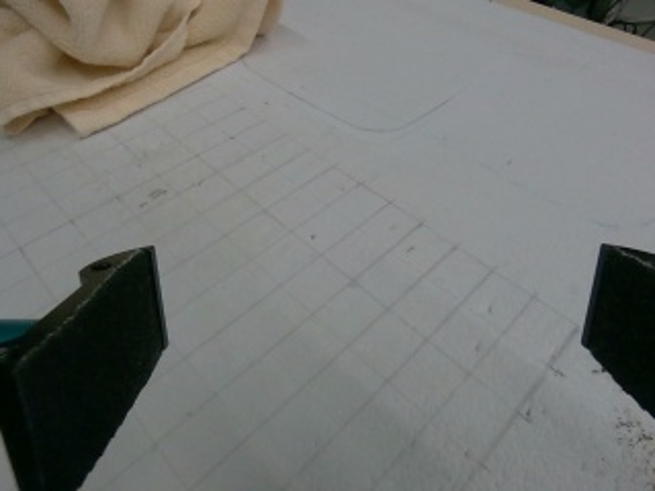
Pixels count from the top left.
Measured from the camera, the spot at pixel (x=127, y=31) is 25.7 cm away.
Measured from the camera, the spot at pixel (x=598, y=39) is 34.3 cm away.
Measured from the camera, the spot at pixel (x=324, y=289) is 18.6 cm away.
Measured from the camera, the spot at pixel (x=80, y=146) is 24.4 cm away.
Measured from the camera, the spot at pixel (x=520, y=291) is 18.8 cm away.
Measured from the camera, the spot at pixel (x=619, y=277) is 8.1 cm away.
